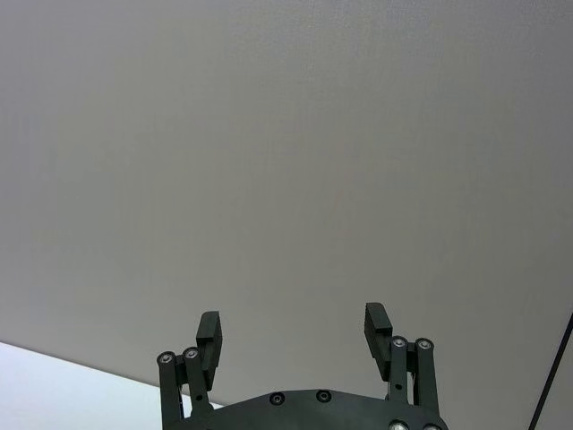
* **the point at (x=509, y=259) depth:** 26.9 centimetres
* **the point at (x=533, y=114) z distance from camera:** 23.7 centimetres
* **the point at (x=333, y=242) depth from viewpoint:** 29.9 centimetres
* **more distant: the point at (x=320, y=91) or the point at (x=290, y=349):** the point at (x=290, y=349)
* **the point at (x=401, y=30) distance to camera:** 24.1 centimetres
